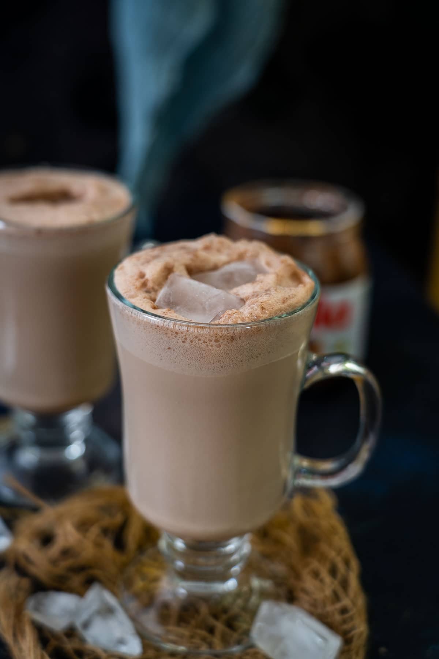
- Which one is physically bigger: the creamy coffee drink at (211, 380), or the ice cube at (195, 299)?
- The creamy coffee drink
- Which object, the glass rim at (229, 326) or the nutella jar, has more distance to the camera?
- The nutella jar
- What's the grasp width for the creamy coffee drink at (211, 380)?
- 6.5 cm
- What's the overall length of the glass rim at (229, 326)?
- 7.3 cm
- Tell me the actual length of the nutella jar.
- 10.1 cm
